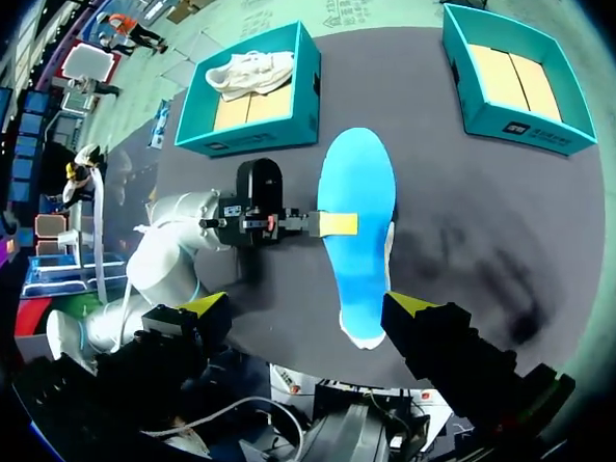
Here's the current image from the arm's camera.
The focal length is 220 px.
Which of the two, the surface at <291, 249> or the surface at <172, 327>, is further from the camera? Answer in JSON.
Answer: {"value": "surface at <291, 249>"}
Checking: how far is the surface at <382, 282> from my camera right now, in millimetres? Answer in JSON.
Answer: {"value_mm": 234}
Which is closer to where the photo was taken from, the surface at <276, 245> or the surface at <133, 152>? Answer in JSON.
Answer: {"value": "surface at <276, 245>"}
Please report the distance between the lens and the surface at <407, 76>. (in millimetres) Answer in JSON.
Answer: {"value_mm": 392}
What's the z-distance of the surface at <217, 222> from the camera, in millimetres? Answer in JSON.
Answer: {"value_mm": 260}
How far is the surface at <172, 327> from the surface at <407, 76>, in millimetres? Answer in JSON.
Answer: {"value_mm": 596}
